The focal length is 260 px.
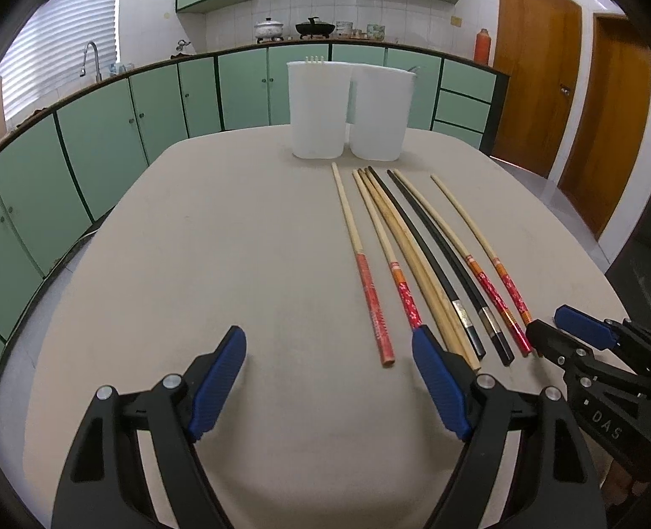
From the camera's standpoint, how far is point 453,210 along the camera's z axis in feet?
0.761

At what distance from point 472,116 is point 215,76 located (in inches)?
77.36

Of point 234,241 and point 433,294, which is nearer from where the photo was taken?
point 433,294

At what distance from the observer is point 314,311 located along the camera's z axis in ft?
0.489

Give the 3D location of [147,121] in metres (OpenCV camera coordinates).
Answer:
(-1.071, -0.853, 1.105)

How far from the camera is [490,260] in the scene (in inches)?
7.19

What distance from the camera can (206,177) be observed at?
272 millimetres

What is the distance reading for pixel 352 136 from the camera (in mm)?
299

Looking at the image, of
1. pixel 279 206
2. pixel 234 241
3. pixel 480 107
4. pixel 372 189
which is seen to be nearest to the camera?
pixel 234 241

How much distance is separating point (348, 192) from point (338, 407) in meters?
0.194

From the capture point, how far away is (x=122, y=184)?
1.104 m

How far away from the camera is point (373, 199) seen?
0.240 meters

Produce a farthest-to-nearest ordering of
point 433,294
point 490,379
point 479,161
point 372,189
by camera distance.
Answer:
point 479,161
point 372,189
point 433,294
point 490,379

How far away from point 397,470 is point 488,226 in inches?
8.80

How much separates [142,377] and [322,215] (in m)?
0.182

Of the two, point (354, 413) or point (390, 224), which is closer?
point (354, 413)

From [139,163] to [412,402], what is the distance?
170.7 cm

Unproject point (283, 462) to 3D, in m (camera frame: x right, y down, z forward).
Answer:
(-0.019, 0.087, 0.089)

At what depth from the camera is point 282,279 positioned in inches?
6.55

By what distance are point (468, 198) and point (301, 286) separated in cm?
21.4

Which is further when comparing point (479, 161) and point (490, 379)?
point (479, 161)

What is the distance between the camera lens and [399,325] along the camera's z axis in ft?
0.467

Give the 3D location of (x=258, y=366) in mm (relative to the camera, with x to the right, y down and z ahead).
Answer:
(-35, 52, 124)
